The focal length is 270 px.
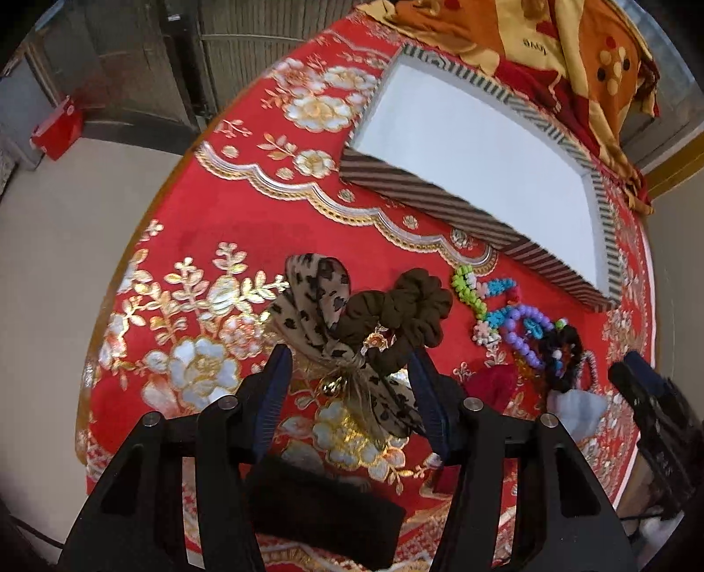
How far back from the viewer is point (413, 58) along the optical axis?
9.41 inches

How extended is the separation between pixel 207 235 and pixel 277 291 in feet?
0.21

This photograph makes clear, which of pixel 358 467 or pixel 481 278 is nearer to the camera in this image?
pixel 358 467

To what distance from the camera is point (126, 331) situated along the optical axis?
138 mm

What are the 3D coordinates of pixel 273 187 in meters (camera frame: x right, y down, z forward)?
(-0.056, -0.074, 0.186)

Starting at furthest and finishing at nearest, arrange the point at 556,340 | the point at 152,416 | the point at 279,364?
1. the point at 556,340
2. the point at 279,364
3. the point at 152,416

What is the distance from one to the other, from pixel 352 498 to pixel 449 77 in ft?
1.39

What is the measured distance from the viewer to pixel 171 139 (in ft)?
3.37

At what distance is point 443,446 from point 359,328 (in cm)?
9.5

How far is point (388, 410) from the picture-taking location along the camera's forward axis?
14.8cm

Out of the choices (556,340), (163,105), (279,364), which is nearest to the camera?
(279,364)

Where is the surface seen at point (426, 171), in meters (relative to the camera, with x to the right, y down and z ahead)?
(0.066, -0.099, 0.211)

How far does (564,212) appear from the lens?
0.794ft

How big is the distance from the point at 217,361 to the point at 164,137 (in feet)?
4.90

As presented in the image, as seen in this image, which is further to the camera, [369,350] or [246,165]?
[246,165]

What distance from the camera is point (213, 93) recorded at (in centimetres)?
83.3

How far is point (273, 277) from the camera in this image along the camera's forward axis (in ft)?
0.56

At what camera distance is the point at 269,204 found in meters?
0.18

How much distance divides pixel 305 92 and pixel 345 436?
296mm

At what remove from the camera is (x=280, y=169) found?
0.19 m

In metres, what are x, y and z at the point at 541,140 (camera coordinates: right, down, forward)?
(0.272, -0.208, 0.267)

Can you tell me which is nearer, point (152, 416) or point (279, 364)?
point (152, 416)

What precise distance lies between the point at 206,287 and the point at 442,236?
176 mm
